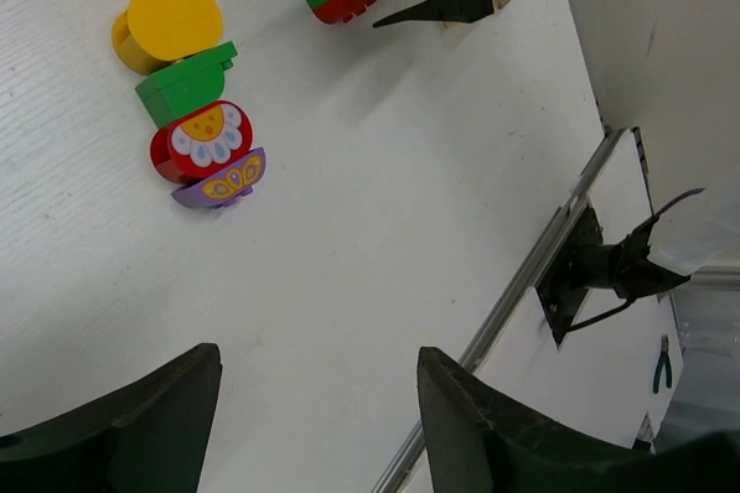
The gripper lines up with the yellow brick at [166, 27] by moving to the left.
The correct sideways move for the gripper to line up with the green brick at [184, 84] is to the left.
